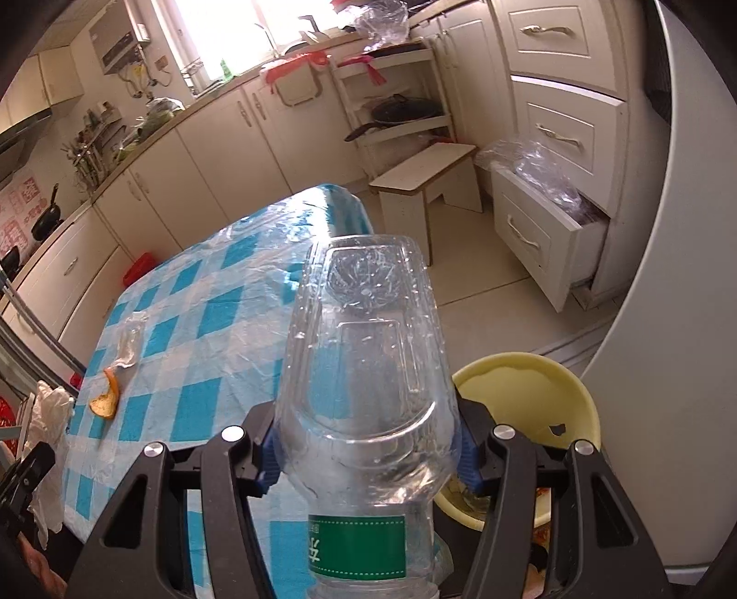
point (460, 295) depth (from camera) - 0.735 meters
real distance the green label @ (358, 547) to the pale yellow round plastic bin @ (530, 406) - 0.377 meters
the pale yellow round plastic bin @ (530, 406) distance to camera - 0.342 meters
